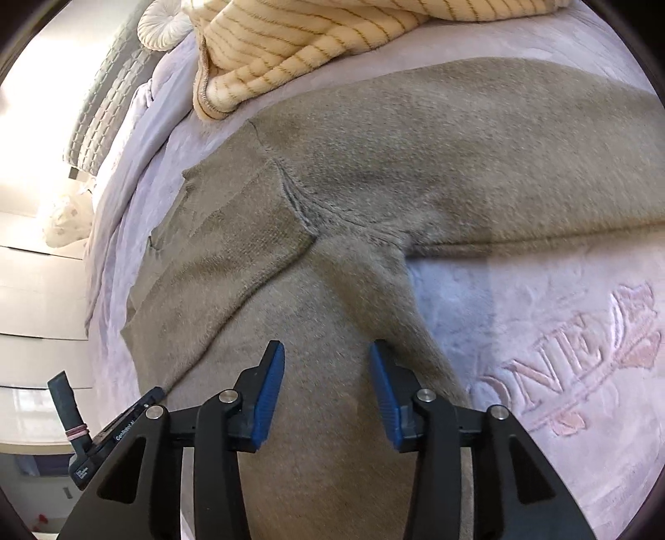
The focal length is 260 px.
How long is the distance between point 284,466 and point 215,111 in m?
0.36

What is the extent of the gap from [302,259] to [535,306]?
0.14 m

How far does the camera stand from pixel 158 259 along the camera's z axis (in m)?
0.29

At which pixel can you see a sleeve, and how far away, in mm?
(233, 249), 202 mm

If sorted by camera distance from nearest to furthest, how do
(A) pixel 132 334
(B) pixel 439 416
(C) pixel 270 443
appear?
(B) pixel 439 416 → (C) pixel 270 443 → (A) pixel 132 334

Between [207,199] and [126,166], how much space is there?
53.0 cm

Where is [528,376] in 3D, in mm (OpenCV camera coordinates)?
(93, 44, 87)

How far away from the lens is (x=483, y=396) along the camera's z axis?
0.320 feet

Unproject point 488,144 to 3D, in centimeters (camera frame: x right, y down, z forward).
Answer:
(9.0, -7.8, 10.8)

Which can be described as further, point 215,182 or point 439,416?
point 215,182

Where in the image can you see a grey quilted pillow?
[108,104]

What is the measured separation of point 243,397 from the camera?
0.08 metres

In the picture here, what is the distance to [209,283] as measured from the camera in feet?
0.71

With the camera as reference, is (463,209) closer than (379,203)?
Yes

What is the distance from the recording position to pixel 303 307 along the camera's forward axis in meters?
0.16

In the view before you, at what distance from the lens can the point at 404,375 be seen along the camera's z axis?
90 millimetres

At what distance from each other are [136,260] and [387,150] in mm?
445

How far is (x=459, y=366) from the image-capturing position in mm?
109

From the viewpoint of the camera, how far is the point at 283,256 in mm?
171
